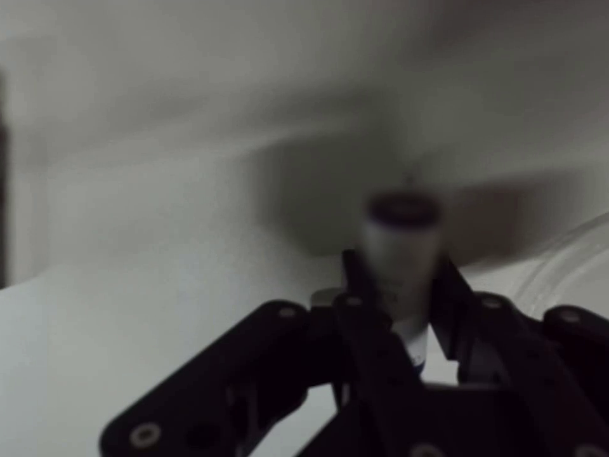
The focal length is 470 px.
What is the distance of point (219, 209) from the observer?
0.564 ft

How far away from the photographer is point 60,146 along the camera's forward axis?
0.166m

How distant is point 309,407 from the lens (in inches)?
7.78

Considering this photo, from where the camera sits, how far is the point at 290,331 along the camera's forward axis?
115 mm

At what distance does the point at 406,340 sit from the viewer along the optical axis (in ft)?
0.514

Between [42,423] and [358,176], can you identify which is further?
[42,423]

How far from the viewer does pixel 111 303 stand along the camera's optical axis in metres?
0.184

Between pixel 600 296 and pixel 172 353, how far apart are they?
17.2cm

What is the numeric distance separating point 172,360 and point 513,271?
14.0 centimetres

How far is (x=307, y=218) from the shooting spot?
0.173 meters

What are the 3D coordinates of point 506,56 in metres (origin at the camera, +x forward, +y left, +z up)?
(0.155, -0.068, 0.058)

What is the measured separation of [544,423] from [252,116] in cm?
12.6

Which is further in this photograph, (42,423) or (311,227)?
(42,423)

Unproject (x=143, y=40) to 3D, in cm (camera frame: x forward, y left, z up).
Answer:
(15.6, 5.3, 6.2)

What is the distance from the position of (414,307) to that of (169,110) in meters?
0.107

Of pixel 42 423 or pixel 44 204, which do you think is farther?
pixel 42 423

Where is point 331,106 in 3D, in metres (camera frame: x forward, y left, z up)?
(0.161, -0.009, 0.042)

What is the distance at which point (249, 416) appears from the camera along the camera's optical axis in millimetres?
105

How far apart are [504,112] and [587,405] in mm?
109

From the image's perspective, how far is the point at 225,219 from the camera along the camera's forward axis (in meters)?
0.173

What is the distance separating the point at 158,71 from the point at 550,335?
14.4 centimetres
